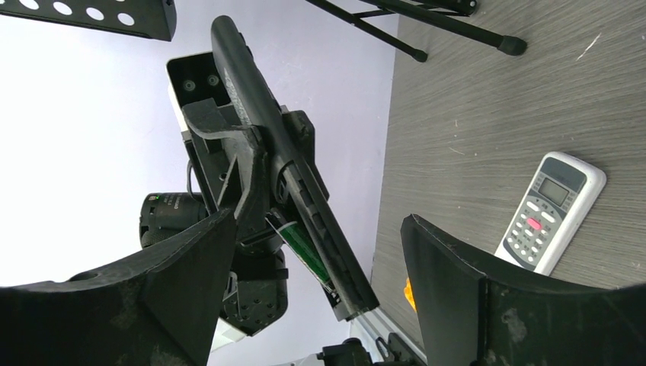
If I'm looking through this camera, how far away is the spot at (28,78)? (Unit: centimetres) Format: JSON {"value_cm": 61.8}
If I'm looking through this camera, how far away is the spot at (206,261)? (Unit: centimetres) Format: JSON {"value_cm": 11.2}
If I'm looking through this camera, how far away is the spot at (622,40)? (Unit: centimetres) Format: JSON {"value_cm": 26.1}
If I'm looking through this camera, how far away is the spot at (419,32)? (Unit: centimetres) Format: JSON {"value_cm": 60.3}
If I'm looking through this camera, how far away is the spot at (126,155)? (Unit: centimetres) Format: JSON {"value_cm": 66.3}
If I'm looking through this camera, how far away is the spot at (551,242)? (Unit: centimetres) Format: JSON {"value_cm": 28.7}
